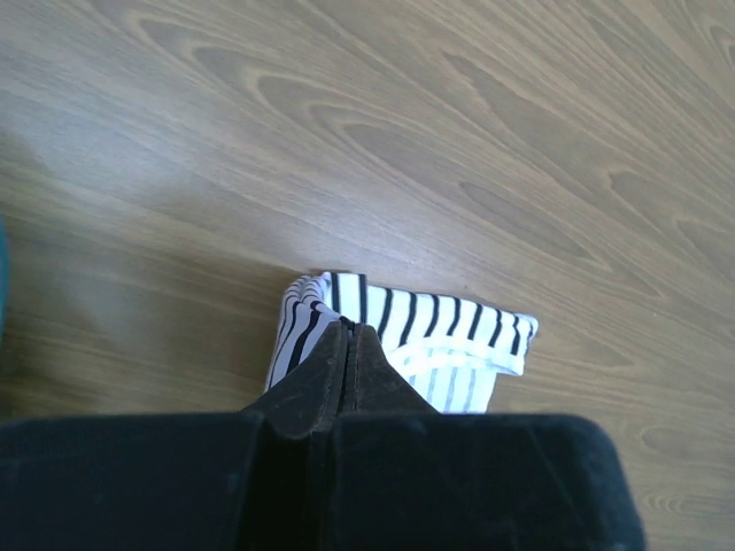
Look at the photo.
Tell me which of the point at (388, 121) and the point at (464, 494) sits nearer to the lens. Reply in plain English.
In the depth comparison of the point at (388, 121) and the point at (464, 494), the closer one is the point at (464, 494).
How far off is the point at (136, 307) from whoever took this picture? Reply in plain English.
The scene depth at the point at (136, 307) is 24.8 cm.
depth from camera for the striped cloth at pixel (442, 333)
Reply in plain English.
The striped cloth at pixel (442, 333) has a depth from the camera of 32.9 cm.
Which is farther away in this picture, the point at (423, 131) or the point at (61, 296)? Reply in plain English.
Given the point at (423, 131) and the point at (61, 296), the farther one from the lens is the point at (423, 131).
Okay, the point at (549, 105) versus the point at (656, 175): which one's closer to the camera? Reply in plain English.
Of the point at (549, 105) and the point at (656, 175), the lower depth value goes to the point at (549, 105).
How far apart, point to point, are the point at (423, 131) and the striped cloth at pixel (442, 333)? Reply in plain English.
The distance of the point at (423, 131) from the striped cloth at pixel (442, 333) is about 14.3 cm.
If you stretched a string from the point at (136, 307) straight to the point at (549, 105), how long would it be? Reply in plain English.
A straight line from the point at (136, 307) to the point at (549, 105) would be 32.4 cm long.
